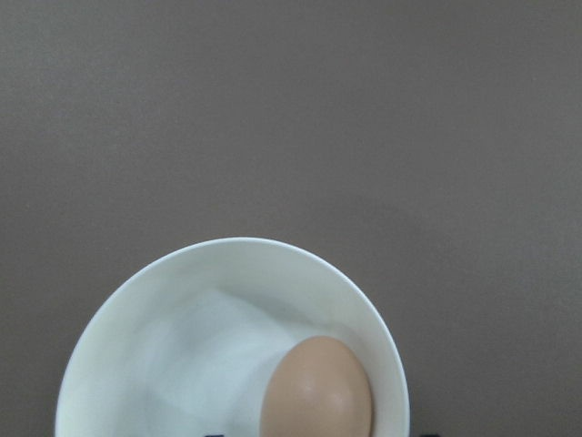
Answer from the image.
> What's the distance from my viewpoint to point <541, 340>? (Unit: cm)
Estimated at 20.0 centimetres.
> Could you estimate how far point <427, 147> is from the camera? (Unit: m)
0.224 metres or so.
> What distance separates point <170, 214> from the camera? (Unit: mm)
Point <170, 214> sits about 207 millimetres away.
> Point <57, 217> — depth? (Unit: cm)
20.3 centimetres or so.
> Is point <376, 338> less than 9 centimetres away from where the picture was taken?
no
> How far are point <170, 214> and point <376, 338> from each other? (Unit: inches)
approx 4.5 inches
